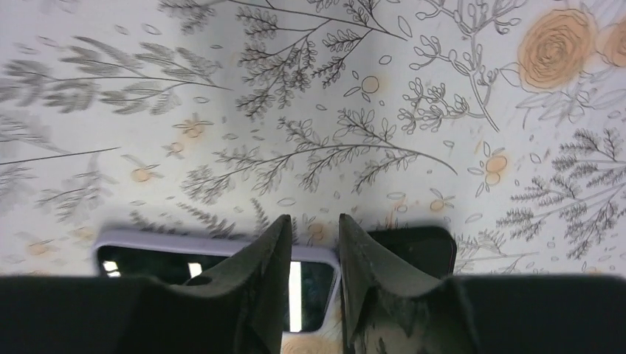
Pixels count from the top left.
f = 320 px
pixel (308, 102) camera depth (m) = 0.165
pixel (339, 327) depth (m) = 0.250
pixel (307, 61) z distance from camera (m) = 0.156
